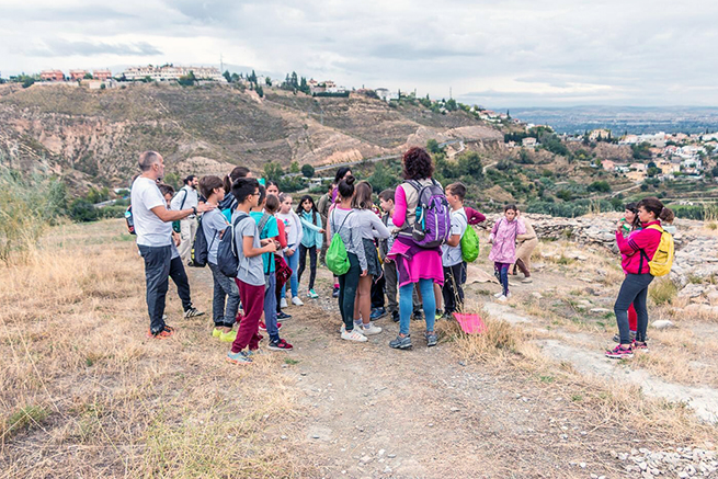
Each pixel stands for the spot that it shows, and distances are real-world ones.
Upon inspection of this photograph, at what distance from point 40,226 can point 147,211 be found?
449cm

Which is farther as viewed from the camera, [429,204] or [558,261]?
[558,261]

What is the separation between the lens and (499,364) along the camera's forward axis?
12.3ft

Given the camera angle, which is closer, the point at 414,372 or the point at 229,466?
the point at 229,466

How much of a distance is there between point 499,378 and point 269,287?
2.22 meters

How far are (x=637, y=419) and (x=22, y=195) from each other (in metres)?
8.80

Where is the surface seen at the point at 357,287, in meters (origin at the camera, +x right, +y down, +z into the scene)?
(-0.01, 0.51, 4.53)

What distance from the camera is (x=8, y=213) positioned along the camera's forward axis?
274 inches

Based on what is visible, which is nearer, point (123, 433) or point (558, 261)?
point (123, 433)

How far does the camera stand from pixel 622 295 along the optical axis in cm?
413

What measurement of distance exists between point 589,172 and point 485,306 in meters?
59.0

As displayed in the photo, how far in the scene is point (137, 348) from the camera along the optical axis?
388 cm

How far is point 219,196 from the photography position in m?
4.53

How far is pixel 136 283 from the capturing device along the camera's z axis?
6504mm

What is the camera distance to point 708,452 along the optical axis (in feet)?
8.32

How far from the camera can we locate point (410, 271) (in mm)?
4072

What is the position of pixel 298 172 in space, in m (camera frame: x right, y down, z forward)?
(-7.62, -8.49, 54.56)

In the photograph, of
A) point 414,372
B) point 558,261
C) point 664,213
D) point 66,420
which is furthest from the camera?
point 558,261

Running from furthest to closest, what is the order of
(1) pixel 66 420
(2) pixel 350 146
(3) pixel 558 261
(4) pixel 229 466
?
(2) pixel 350 146 → (3) pixel 558 261 → (1) pixel 66 420 → (4) pixel 229 466

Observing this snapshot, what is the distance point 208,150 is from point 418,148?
183 ft

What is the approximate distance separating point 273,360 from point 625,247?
342cm

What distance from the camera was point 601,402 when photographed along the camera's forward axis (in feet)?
10.2

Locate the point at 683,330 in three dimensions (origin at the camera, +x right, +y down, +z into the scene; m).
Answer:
(3.99, 1.12, 5.21)
